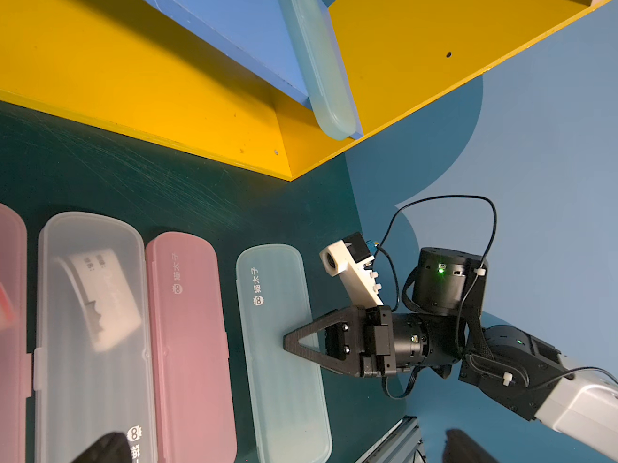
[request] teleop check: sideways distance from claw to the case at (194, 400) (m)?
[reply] 0.083m to the left
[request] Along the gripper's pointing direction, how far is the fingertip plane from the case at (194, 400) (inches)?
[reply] 5.4in
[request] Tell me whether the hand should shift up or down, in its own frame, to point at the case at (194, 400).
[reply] down
